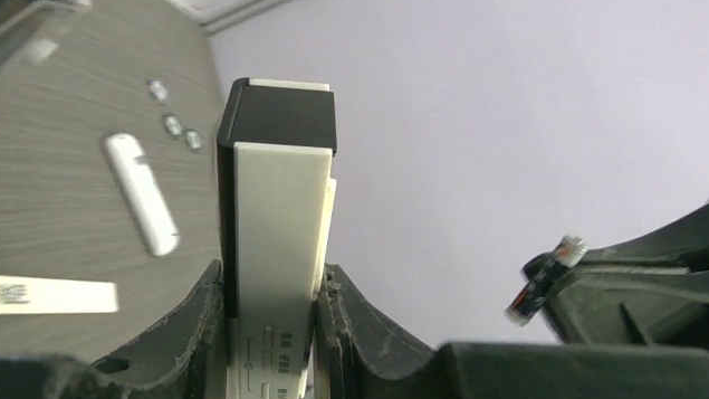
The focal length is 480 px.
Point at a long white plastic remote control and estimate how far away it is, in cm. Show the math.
Pixel: (124, 150)
Edge pixels: (117, 134), (169, 253)
Span in pixels = √((169 − 117)² + (253 − 134)²) = 130 px
True span ≈ 14.3 cm
Distance from the camera = focal length × true span / span in pixels = 480 × 14.3 / 130 = 52.8 cm
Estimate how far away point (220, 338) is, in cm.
10.0
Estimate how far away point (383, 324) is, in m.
0.092
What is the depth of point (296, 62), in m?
0.907
